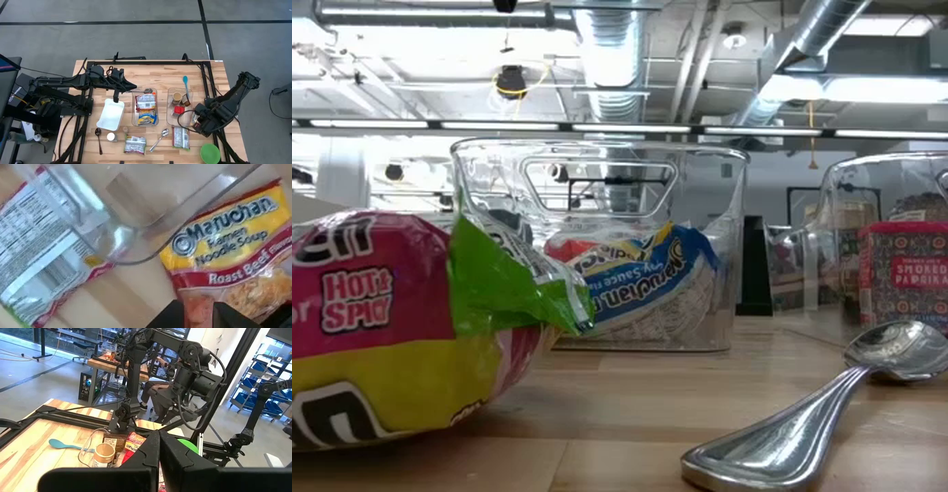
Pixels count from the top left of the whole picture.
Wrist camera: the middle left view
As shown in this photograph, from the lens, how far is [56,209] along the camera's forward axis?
245mm

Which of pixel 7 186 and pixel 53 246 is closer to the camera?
pixel 53 246

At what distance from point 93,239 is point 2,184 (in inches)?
4.32

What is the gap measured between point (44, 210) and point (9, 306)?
9.5cm

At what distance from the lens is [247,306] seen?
24.5cm

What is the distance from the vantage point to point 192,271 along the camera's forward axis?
24.5 cm

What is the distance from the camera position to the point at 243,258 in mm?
244

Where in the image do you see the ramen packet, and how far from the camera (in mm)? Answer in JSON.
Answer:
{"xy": [194, 314], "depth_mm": 249}

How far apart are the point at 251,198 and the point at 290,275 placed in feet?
0.259

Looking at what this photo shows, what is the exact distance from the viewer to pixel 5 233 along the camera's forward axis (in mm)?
247

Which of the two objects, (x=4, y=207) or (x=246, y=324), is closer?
(x=246, y=324)

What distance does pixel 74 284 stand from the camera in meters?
0.255

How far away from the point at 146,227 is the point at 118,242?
0.032 m

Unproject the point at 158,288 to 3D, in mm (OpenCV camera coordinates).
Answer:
(14, 45, 287)

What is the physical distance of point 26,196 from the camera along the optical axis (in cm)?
24.7

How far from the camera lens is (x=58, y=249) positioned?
24.4 centimetres

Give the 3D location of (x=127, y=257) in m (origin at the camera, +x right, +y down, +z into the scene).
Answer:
(-0.018, 0.012, 0.284)
